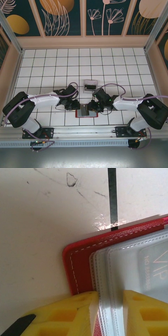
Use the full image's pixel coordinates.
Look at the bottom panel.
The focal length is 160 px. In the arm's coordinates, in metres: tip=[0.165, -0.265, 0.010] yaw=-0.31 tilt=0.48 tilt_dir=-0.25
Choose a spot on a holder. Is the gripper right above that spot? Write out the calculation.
Holder: at (77, 262)
Going straight down, the gripper lands at: (108, 297)
Error right in the image ≈ -0.015 m
Error up in the image ≈ 0.028 m
Image right, in the arm's axes = (cos(yaw), sin(yaw)) = (cos(-0.31), sin(-0.31)) = (0.952, -0.305)
Image up, in the arm's axes = (-sin(yaw), cos(yaw)) = (0.305, 0.952)
Move = error right · image right + error up · image up = -0.015 · (0.952, -0.305) + 0.028 · (0.305, 0.952) = (-0.006, 0.031) m
Goal = tip + move = (0.165, -0.265) + (-0.006, 0.031) = (0.159, -0.234) m
Length of the move = √((-0.006)² + 0.031²) = 0.032 m
Lined up (within 0.02 m)? 0.032 ≥ 0.02, so no
